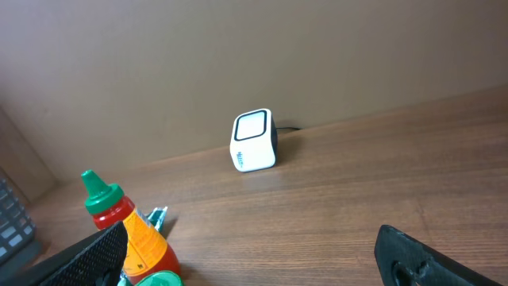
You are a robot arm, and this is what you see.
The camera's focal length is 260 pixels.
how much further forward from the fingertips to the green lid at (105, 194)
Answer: 16.2 centimeters
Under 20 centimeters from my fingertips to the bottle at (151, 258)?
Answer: no
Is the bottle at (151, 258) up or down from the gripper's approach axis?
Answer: down
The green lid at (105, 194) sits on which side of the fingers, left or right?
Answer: left
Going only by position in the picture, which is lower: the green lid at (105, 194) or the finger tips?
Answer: the finger tips
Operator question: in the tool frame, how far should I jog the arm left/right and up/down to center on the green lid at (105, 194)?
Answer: left by 16.4 centimeters, down by 10.0 centimeters
